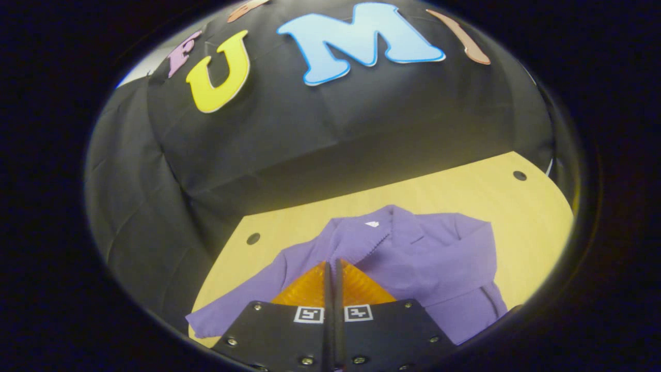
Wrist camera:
Prompt: How far is it from point [469, 166] over to the garment at [413, 259]? Answer in a sentence.
Response: In the real scene, point [469, 166] and the garment at [413, 259] are separated by 14.9 inches, point to point.

Prompt: Guess how far point [201, 182] is from the lens. Answer in a sentence.
Response: The depth of point [201, 182] is 20.4 inches.

Prompt: Tell me how far into the scene the garment at [413, 259] sits, measured from the camera. Answer in a sentence.
Response: The range from the camera to the garment at [413, 259] is 8.7 inches.

Prompt: Which one is more in the foreground, point [469, 166] or point [433, 96]? Answer in a sentence.
Response: Of the two, point [469, 166] and point [433, 96], the one nearest the camera is point [433, 96].

Prompt: Which is at a greater distance from the camera, point [363, 293] or point [410, 174]? Answer in a sentence.
Response: Depth comparison of point [363, 293] and point [410, 174]: the farther is point [410, 174].

